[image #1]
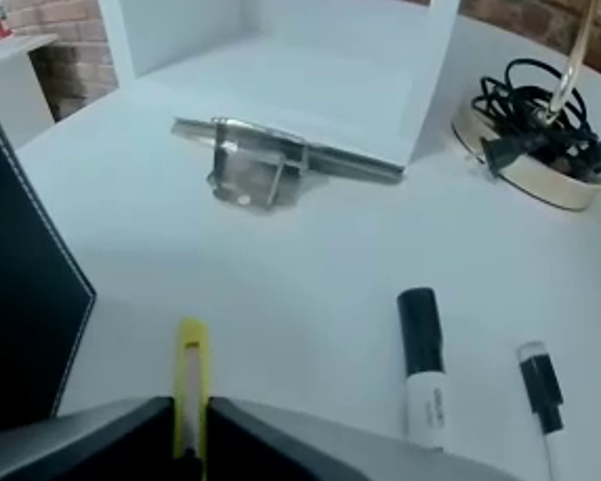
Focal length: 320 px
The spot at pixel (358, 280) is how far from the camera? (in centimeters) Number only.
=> 16.4
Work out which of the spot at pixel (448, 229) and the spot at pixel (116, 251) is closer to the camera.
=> spot at pixel (116, 251)
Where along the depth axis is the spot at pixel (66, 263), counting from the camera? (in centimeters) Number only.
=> 9.9
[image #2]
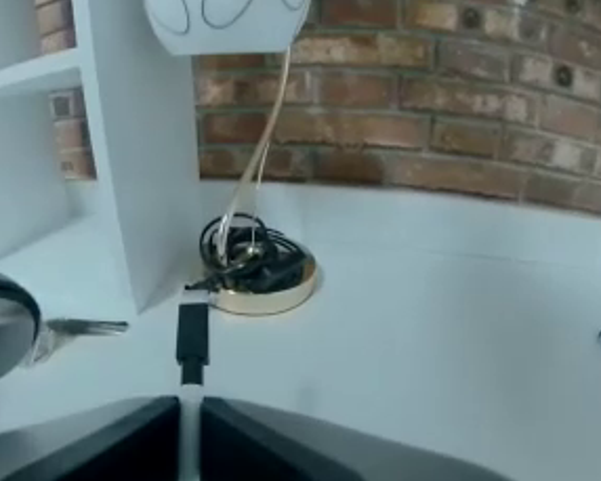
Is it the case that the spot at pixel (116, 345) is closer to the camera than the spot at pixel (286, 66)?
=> Yes.
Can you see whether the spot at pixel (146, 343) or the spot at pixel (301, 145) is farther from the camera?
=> spot at pixel (301, 145)
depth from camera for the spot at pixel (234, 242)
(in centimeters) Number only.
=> 35.5
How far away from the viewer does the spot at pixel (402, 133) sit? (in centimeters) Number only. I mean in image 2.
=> 49.4
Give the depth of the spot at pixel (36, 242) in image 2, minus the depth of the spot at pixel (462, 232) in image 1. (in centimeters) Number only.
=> 17.6
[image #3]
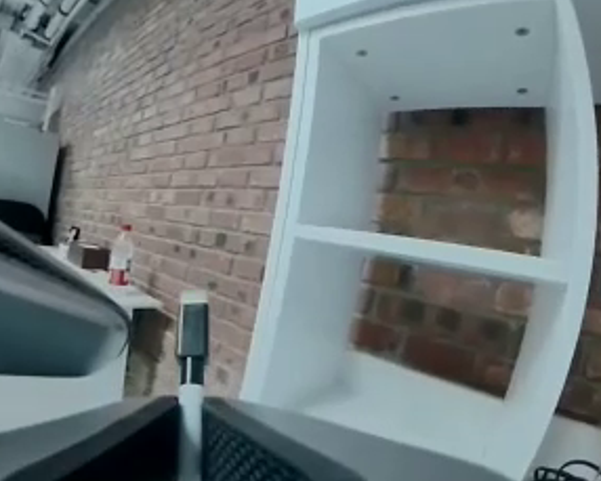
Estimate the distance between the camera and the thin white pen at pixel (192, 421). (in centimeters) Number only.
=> 10.1
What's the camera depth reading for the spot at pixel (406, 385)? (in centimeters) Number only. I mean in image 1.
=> 12.6
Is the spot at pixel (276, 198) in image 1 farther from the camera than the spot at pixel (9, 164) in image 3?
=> No.
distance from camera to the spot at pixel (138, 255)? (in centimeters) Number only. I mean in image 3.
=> 106.2
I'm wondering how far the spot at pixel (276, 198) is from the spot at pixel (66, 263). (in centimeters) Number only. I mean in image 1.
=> 12.5
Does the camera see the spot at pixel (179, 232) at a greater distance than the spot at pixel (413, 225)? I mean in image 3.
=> Yes.
